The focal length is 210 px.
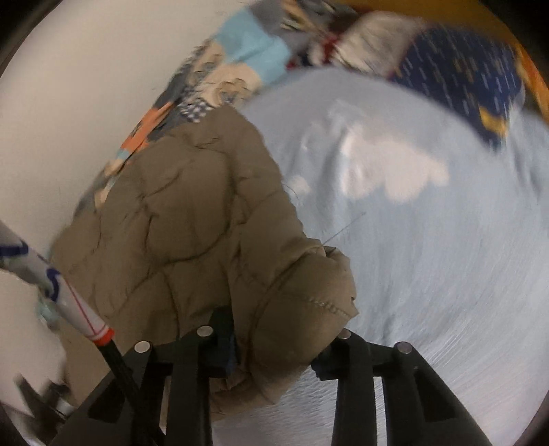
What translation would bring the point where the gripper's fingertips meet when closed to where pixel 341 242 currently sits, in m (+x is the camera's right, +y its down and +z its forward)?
(0.061, -0.032, 0.051)

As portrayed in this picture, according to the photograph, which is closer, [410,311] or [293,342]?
[293,342]

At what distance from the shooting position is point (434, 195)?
5.99 inches

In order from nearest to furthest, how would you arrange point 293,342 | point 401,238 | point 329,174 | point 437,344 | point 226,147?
1. point 293,342
2. point 437,344
3. point 401,238
4. point 226,147
5. point 329,174

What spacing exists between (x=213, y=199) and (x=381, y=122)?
9.41 inches

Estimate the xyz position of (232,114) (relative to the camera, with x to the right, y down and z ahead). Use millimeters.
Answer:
(-42, -135, 200)

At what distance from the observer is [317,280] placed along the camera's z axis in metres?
0.077

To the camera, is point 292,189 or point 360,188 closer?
point 360,188

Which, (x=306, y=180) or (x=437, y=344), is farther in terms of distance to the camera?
(x=306, y=180)

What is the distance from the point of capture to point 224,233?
0.149 meters

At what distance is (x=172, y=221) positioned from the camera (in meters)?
0.156

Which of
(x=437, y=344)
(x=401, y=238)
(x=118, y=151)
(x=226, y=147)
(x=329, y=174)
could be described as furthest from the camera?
(x=118, y=151)

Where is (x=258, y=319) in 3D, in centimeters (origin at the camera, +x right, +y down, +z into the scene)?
(-0.5, 3.4, 8.3)

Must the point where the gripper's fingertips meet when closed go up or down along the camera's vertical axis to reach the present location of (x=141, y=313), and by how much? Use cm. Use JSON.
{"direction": "down", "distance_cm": 2.3}

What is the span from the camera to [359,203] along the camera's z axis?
0.187 metres

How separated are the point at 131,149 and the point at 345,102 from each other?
0.544m

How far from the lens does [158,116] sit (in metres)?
0.457

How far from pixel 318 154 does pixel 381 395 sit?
25.8 cm

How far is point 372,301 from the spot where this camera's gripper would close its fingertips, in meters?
0.078

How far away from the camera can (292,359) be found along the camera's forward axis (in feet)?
0.228

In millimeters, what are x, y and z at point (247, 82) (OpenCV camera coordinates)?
(-54, -357, 388)

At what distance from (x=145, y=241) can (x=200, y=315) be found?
0.273 feet

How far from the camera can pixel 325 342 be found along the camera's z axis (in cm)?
6.9

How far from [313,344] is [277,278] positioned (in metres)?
0.031

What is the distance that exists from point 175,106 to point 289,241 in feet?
1.924

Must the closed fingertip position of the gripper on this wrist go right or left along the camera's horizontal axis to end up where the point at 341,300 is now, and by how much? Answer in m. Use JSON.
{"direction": "right", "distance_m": 0.026}

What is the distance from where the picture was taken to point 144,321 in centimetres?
13.1
